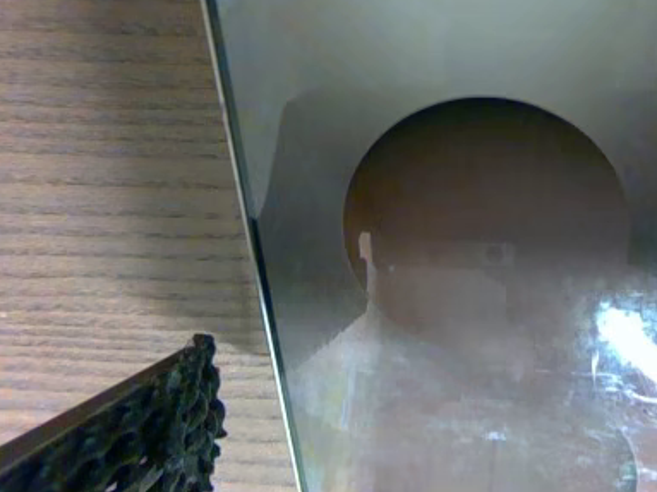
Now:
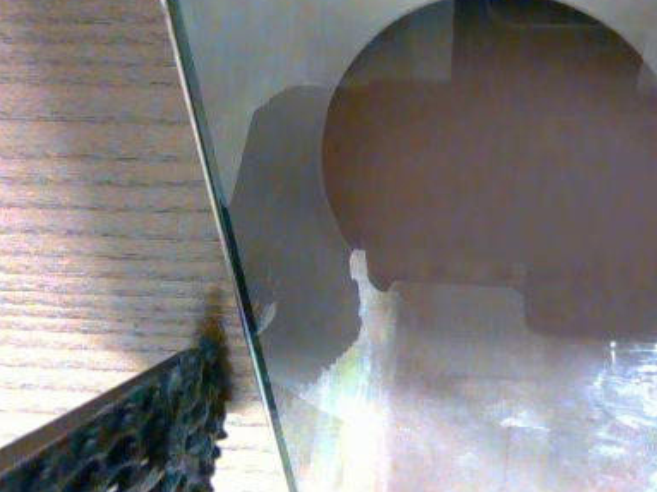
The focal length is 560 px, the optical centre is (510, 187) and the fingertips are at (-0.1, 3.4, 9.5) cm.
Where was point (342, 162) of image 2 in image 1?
[358, 225]
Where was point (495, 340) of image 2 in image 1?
[482, 364]
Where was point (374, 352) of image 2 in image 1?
[374, 377]
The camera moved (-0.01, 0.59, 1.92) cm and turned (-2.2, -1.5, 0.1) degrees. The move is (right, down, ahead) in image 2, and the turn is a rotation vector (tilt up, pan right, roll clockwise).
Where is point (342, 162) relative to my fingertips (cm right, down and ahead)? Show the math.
Match in image 1: (358, 225)
Lens distortion: small
Corrected for the turn = (358, 225) rotated by (2.2, 1.5, -0.1) degrees = (374, 204)
Disparity in y = 204 − 162 = 42 px
Pixels from centre = 204 − 187 = 17 px
Depth = (focal length × move down − pixels from centre × move ahead) / disparity = (560 × 0.59 − 17 × 1.92) / 42 = (330.4 − 32.64) / 42 = 297.76 / 42 = 7.1 cm
Right of the camera = (x − centre x) × depth / focal length = (342 − 510) × 7.1 / 560 = -2.1 cm
Down from the camera = (y − centre y) × depth / focal length = (162 − 187) × 7.1 / 560 = -0.3 cm
From the fingertips = (right, down, depth) − fingertips = (-2.1, -0.3, 7.1) − (-0.1, 3.4, 9.5) = (-2.0, -3.7, -2.4) cm
Between the fingers? no
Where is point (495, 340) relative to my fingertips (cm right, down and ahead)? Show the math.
Match in image 1: (482, 364)
Lens distortion: small
Corrected for the turn = (482, 364) rotated by (2.2, 1.5, -0.1) degrees = (497, 341)
Disparity in x = 497 − 495 = 2 px, too small to triangulate
Depth by eye ≈ 9.0 cm
Right of the camera = (x − centre x) × depth / focal length = (495 − 510) × 9.0 / 560 = -0.2 cm
Down from the camera = (y − centre y) × depth / focal length = (340 − 187) × 9.0 / 560 = 2.5 cm
From the fingertips = (right, down, depth) − fingertips = (-0.2, 2.5, 9.0) − (-0.1, 3.4, 9.5) = (-0.1, -0.9, -0.5) cm
Between the fingers? maybe
